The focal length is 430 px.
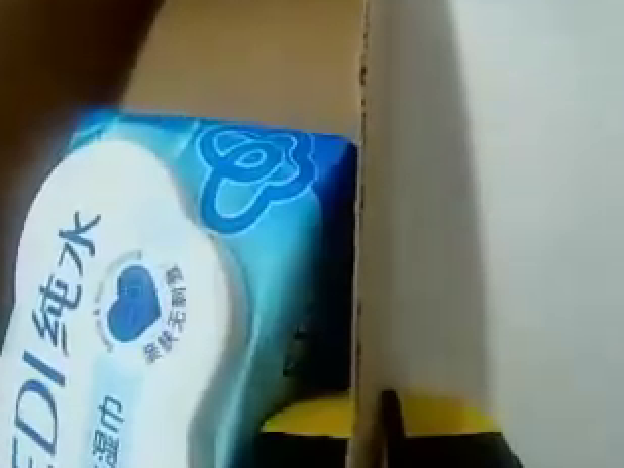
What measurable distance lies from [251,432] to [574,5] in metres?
0.214

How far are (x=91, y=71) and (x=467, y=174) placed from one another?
0.180 m

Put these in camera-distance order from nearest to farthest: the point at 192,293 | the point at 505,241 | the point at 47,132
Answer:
1. the point at 192,293
2. the point at 505,241
3. the point at 47,132

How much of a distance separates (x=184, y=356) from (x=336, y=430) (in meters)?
0.035

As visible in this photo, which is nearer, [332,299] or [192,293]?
[192,293]

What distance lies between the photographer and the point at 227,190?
0.320ft

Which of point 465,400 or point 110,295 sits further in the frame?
point 465,400

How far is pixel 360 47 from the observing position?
16.7 cm

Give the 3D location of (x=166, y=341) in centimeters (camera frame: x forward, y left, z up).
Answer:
(8.0, 2.9, -2.1)

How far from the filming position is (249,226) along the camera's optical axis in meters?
0.093

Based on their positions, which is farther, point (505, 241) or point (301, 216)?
point (505, 241)

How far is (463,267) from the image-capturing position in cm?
13.1

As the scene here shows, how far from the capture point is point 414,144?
0.149 meters

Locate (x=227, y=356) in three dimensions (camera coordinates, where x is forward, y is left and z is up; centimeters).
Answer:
(7.9, 1.7, -2.3)

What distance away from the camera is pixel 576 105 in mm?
137

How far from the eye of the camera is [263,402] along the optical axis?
0.086m

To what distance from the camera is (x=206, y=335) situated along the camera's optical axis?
79 mm

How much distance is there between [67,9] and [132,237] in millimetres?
147

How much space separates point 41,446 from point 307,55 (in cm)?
17.0

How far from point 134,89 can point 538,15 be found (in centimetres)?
19.8

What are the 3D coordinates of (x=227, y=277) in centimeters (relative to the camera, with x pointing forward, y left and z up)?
(8.4, 1.7, -0.9)

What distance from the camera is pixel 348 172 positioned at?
10.1 centimetres

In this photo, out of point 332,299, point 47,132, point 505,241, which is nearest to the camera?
point 332,299
